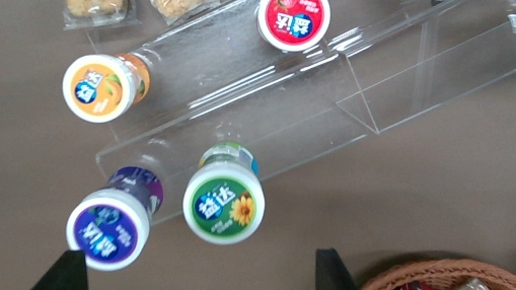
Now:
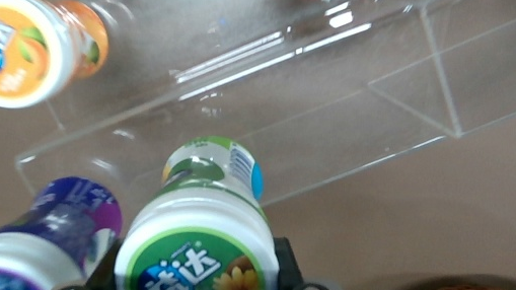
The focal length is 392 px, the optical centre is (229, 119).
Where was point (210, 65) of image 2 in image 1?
[218, 93]
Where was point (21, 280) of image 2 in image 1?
[118, 210]
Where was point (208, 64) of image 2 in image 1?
[217, 92]
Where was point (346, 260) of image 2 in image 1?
[329, 241]
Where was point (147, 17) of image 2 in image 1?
[172, 60]
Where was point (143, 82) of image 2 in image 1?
[170, 107]
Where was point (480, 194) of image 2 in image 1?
[429, 185]
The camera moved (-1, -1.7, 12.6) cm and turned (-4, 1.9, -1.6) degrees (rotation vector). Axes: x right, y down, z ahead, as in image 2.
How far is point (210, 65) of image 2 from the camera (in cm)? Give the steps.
Match in image 1: (218, 93)
Lens distortion: small
With the camera's turn undone = (218, 93) rotated by (4, -1.9, 1.6) degrees = (206, 65)
Disparity in x = 206 - 210 = -4 px, too small to triangulate
Depth by eye: about 34.8 cm
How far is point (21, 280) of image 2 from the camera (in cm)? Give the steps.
Match in image 1: (118, 210)
Lens distortion: small
With the camera's turn undone = (118, 210) rotated by (4, -1.9, 1.6) degrees = (103, 179)
Disparity in y = 179 - 280 = -101 px
Pixels from centre = 179 - 119 = 60 px
Depth = (focal length * move down - pixels from centre * move ahead) / disparity = (392 * (-1.7) - 60 * 12.6) / (-101) = (-666.4 - 756) / (-101) = -1422.4 / (-101) = 14.1 cm
